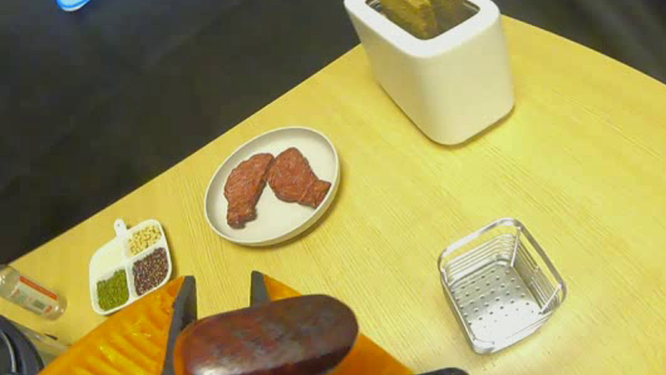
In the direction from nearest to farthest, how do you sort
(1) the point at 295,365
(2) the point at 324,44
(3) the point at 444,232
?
(1) the point at 295,365, (3) the point at 444,232, (2) the point at 324,44

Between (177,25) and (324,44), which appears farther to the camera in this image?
(324,44)

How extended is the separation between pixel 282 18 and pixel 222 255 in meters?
0.477

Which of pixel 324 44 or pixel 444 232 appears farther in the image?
pixel 324 44

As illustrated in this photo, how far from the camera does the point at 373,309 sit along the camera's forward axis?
0.401m

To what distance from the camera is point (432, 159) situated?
494mm

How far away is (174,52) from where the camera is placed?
603 mm

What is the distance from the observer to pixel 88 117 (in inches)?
23.25

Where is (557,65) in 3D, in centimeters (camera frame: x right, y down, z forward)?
(33.9, -17.1, 49.5)

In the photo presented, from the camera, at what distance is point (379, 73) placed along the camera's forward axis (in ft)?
1.827

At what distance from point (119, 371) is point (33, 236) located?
0.807 meters

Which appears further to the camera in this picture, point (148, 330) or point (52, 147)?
point (52, 147)

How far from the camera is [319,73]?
702 mm

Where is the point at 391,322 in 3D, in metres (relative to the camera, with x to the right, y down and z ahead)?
(0.066, 0.155, 0.384)

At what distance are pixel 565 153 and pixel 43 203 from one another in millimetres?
864

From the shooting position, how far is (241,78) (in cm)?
68.6

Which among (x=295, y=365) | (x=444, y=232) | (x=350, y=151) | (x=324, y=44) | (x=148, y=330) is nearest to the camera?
(x=295, y=365)

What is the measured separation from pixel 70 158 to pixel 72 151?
0.059 ft

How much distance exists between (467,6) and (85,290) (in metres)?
0.701

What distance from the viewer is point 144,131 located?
0.654 metres

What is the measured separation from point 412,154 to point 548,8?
1.974ft

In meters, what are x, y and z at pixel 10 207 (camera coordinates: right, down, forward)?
(-0.617, 0.078, 0.604)

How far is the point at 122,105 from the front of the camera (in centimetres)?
60.9
